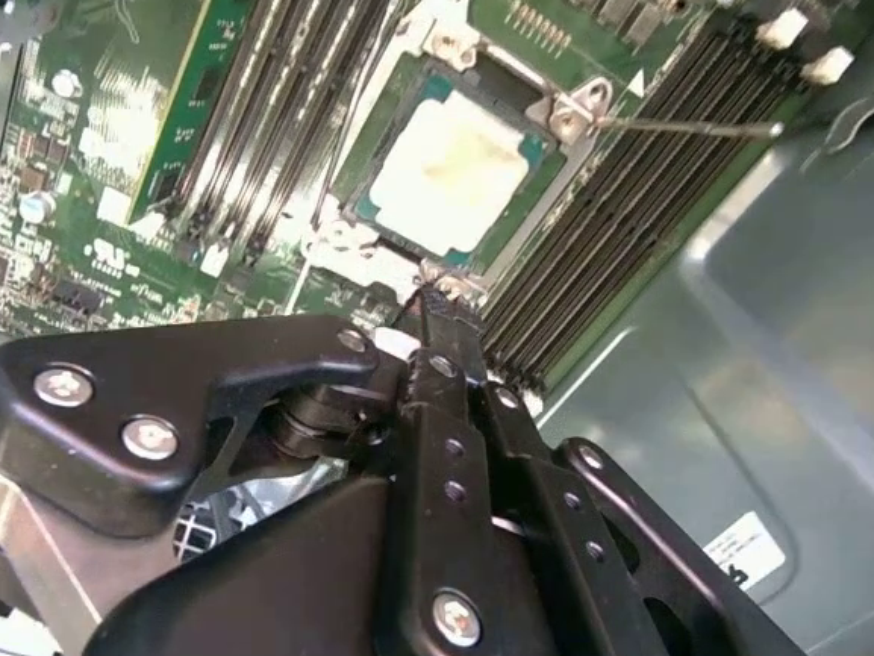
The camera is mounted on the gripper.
Reading the image from its right edge, does the cpu come later than the thin locking lever?
=> yes
If this photo is mirrored horizontally, which side of the thin locking lever will the cpu be on, right or left?
=> right
